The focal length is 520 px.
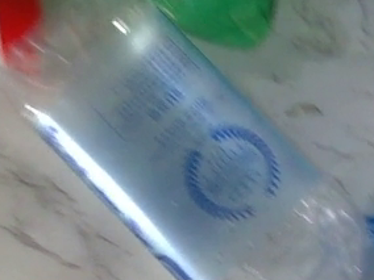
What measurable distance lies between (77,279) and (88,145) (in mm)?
73

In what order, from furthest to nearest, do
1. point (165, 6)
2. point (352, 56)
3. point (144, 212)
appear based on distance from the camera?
point (352, 56) > point (165, 6) > point (144, 212)

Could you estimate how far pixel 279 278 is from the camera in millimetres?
158

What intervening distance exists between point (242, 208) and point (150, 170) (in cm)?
3.0

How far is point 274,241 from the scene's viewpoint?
157 millimetres

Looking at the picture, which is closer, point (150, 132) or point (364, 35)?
point (150, 132)

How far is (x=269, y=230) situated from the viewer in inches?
6.15

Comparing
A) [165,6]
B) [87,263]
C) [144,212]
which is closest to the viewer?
[144,212]

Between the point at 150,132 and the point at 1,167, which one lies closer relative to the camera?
the point at 150,132

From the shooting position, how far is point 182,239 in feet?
0.509

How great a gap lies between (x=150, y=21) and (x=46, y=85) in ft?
0.126

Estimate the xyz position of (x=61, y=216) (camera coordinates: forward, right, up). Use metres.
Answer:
(0.206, -0.051, -0.031)

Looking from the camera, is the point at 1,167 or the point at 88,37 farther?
the point at 1,167

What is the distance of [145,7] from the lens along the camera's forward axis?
170 millimetres

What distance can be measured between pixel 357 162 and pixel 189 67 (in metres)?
0.094

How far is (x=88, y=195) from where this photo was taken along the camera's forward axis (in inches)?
8.22

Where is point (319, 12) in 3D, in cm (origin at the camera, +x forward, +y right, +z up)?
(22.8, 5.3, 5.1)

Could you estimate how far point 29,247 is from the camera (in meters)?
0.204

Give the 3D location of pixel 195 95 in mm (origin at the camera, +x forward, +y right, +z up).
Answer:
(160, 2, 13)

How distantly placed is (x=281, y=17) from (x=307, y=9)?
0.011 metres

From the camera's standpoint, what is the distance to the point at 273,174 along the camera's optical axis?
0.159 metres

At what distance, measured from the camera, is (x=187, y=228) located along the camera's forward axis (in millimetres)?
155

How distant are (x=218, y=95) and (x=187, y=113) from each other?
0.037 feet
